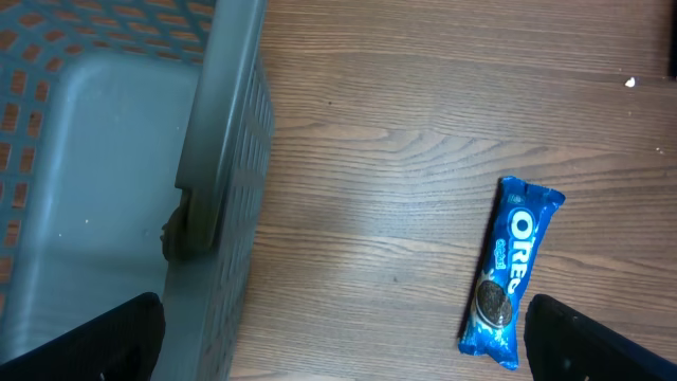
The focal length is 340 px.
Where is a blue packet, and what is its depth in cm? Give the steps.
Pixel: (530, 204)
Opposite edges: (486, 354), (533, 186)
Size in pixels = sqrt((533 - 486)**2 + (354 - 186)**2) = 174 px
Actual size ~ 18.8 cm
Distance = focal length * actual size / size in pixels = 340 * 18.8 / 174 = 36.7 cm
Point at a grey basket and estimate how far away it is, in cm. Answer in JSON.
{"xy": [138, 107], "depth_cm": 38.8}
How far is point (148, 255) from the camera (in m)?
0.383
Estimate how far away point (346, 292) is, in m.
0.392
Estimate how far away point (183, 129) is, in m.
0.389
